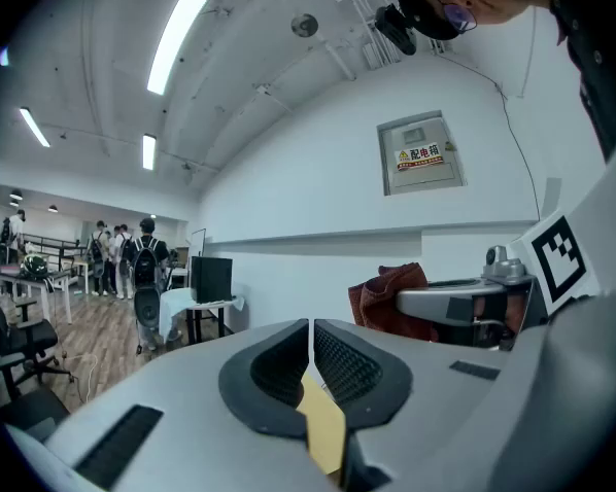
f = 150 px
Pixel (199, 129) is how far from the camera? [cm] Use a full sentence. The estimated depth of pixel (199, 129) from the camera is 204 centimeters.
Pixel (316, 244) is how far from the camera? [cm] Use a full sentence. The estimated depth of pixel (316, 244) from the camera is 139 centimeters.
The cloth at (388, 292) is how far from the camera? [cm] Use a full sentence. The estimated depth of the cloth at (388, 292) from the camera is 14 centimeters.
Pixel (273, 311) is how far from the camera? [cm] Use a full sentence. The estimated depth of pixel (273, 311) from the camera is 161 centimeters.
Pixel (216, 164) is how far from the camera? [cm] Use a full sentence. The estimated depth of pixel (216, 164) from the camera is 299 centimeters.
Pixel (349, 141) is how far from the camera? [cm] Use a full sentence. The estimated depth of pixel (349, 141) from the camera is 110 centimeters.
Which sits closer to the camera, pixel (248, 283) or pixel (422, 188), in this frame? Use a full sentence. Between pixel (248, 283) and pixel (422, 188), the one that comes first in depth is pixel (422, 188).
